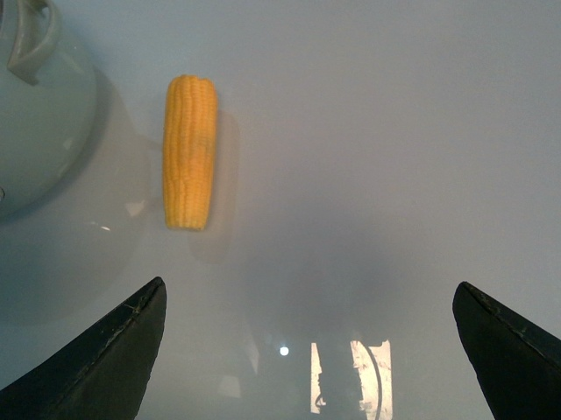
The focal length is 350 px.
Prompt: Looking at the picture, what's the actual width of the corn (inches)?
Response: 1.8

Prompt: Range to the corn (inches)?
Response: 12.9

Prompt: Estimate the physical length of the corn from the picture. Use inches.
Response: 5.8

